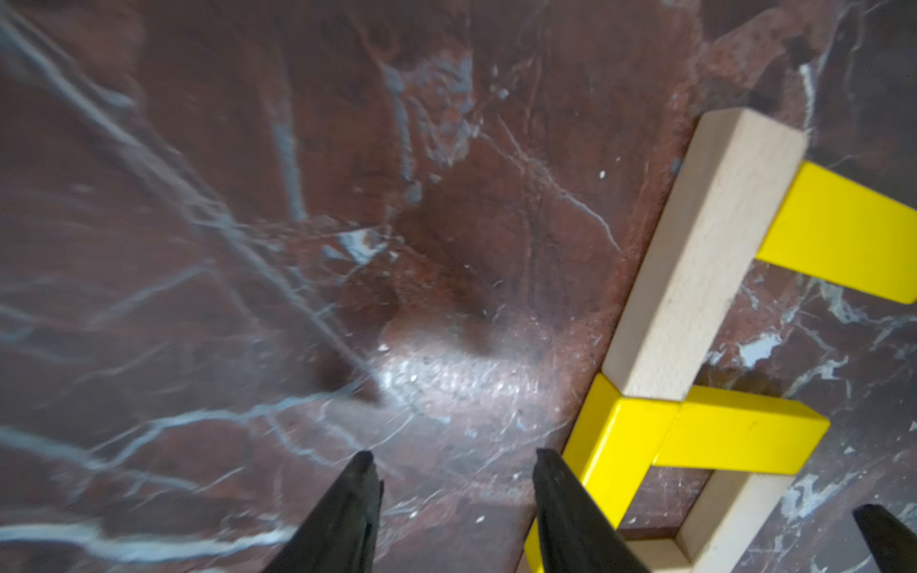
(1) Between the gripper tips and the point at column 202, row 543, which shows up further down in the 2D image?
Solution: In the 2D image, the point at column 202, row 543 appears further down.
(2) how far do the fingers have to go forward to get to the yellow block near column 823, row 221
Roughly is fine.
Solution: Still 4 centimetres.
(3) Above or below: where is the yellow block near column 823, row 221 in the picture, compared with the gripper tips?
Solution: The yellow block near column 823, row 221 appears above the gripper tips in the picture.
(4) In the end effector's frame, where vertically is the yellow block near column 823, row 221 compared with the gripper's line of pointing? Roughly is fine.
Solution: Jog 6 centimetres up.
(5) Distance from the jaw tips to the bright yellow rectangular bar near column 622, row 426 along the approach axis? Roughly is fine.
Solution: Around 2 centimetres forward.
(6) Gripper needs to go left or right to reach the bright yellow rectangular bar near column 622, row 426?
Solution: Right, no doubt.
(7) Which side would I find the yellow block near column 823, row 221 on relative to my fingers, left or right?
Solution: The answer is right.
